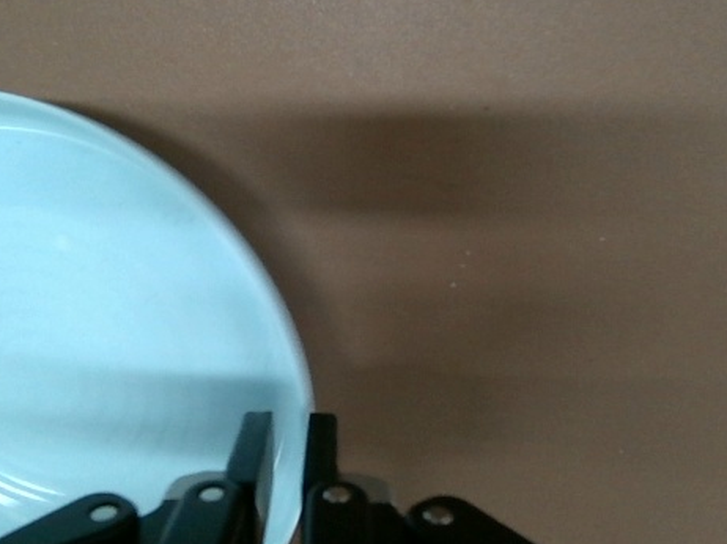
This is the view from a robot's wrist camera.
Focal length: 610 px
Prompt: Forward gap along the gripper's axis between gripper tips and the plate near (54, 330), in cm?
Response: The plate near (54, 330) is 2.7 centimetres ahead.

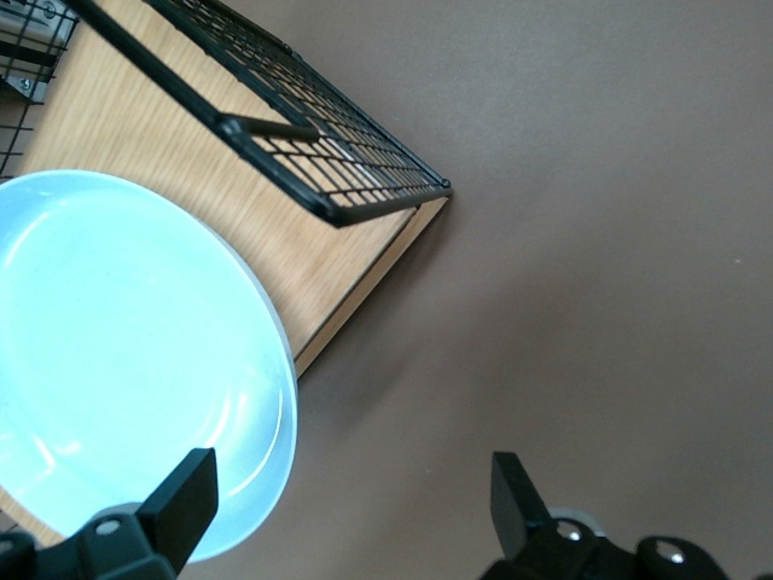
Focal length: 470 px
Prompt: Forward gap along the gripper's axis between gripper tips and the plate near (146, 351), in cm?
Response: The plate near (146, 351) is 6.3 centimetres ahead.

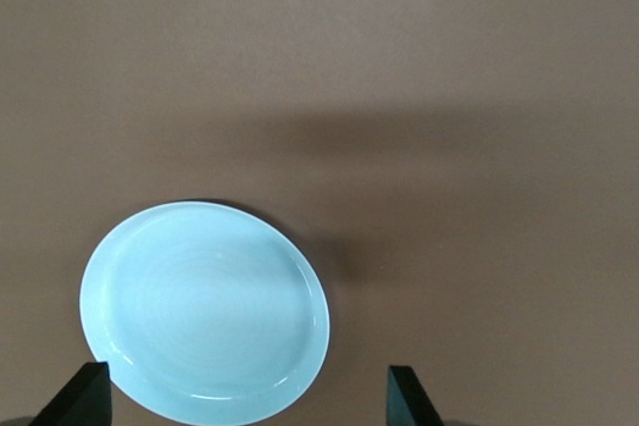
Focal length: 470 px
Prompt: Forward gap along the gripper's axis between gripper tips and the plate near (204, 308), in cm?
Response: The plate near (204, 308) is 18.8 centimetres ahead.

